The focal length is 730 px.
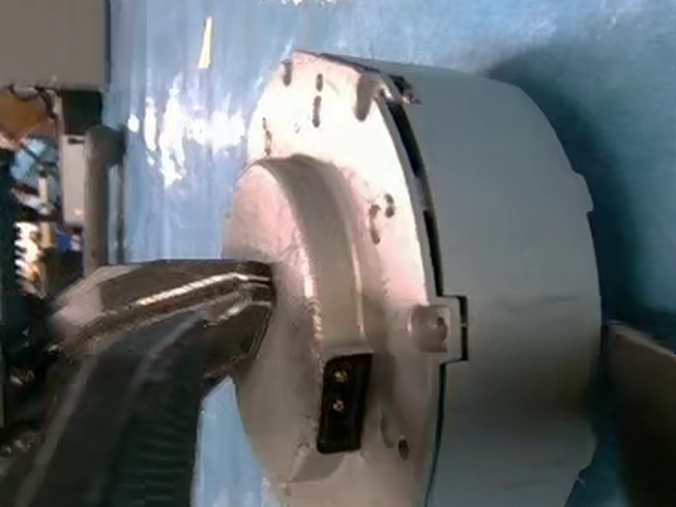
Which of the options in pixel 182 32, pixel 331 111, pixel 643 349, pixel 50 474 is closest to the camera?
pixel 50 474

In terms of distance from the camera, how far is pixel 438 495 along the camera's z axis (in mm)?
91

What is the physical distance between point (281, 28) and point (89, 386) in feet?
0.612

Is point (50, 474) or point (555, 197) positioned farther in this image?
point (555, 197)

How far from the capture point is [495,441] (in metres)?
0.090

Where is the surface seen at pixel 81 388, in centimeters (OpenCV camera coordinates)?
(-2.7, 1.4, 7.5)

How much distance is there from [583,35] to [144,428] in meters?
0.085

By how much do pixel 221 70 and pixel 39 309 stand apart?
0.183 metres

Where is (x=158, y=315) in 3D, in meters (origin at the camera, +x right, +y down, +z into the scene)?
(-0.031, 0.011, 0.123)

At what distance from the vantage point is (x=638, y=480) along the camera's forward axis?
8.7 centimetres

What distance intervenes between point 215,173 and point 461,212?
0.867 ft

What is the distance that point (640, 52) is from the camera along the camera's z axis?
3.94 inches

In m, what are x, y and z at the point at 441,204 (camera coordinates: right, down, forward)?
(0.012, -0.006, 0.088)

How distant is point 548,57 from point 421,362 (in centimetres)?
5.9

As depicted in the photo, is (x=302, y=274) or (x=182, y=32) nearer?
(x=302, y=274)

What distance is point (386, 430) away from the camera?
9.8 centimetres

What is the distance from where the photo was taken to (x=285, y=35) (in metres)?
0.238

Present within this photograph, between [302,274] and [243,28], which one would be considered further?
[243,28]

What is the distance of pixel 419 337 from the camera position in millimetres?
87

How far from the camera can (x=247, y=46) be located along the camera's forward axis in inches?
11.06

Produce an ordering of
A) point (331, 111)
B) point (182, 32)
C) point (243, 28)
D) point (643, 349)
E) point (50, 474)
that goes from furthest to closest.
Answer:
1. point (182, 32)
2. point (243, 28)
3. point (331, 111)
4. point (643, 349)
5. point (50, 474)

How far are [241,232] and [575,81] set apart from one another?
0.061 metres

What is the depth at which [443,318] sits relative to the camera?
3.33 inches
